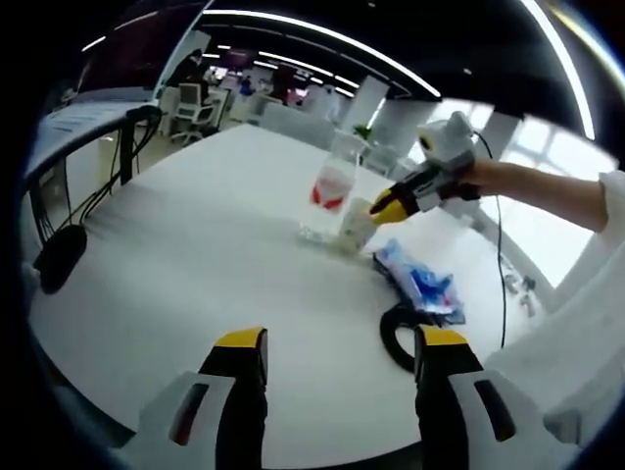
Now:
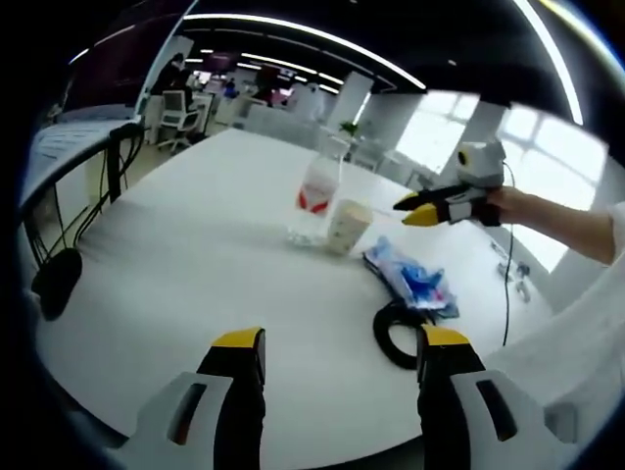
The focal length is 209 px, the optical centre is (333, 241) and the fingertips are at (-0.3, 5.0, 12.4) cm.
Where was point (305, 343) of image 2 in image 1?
[310, 340]
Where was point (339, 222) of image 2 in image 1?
[351, 219]
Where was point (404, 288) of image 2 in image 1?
[413, 289]
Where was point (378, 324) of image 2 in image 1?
[385, 325]
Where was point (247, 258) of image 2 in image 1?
[257, 249]
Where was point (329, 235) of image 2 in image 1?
[341, 233]
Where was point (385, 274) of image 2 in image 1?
[394, 275]
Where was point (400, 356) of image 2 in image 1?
[406, 359]
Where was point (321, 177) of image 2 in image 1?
[337, 173]
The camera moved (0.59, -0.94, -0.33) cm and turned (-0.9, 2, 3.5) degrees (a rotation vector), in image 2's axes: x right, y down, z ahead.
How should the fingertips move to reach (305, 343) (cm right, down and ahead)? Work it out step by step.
Same point in image 1: (310, 340)
Lens distortion: small
With the camera's turn undone = (310, 340) rotated by (0.9, -2, -3.5) degrees = (309, 338)
Parallax in y = 338 − 343 = -5 px, too small to triangulate
Depth ≈ 20.5 cm
Right of the camera ≈ -3.1 cm
Down from the camera ≈ 11.0 cm
From the fingertips = (right, down, depth) − fingertips = (-3.1, 11.0, 20.5) − (-0.3, 5.0, 12.4) = (-2.8, 6.0, 8.1) cm
Would the fingertips close on that exact spot? no
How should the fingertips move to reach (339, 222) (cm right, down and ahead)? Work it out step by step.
Same point in image 1: (351, 219)
Lens distortion: small
With the camera's turn undone = (351, 219) rotated by (0.9, -2, -3.5) degrees = (342, 215)
Parallax in y = 215 − 222 = -7 px, too small to triangulate
Depth ≈ 33.8 cm
Right of the camera = (x − centre x) × depth / focal length = (339 − 333) × 33.8 / 209 = 1.0 cm
Down from the camera = (y − centre y) × depth / focal length = (222 − 241) × 33.8 / 209 = -3.1 cm
From the fingertips = (right, down, depth) − fingertips = (1.0, -3.1, 33.8) − (-0.3, 5.0, 12.4) = (1.3, -8.1, 21.4) cm
Would the fingertips close on that exact spot? no
